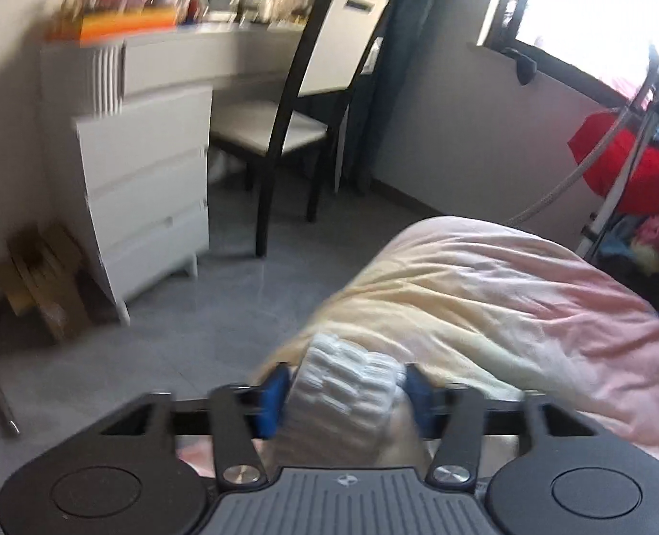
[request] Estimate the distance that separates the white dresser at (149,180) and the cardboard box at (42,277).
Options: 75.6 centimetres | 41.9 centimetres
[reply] 41.9 centimetres
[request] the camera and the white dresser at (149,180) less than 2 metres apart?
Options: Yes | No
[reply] Yes
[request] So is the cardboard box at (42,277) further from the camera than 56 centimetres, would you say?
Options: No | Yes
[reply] Yes
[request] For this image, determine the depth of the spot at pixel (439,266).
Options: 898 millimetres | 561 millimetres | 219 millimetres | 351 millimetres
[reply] 351 millimetres
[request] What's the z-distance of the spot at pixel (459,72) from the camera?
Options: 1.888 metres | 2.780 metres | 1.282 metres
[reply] 1.282 metres
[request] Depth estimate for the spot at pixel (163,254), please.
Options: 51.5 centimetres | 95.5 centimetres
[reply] 95.5 centimetres
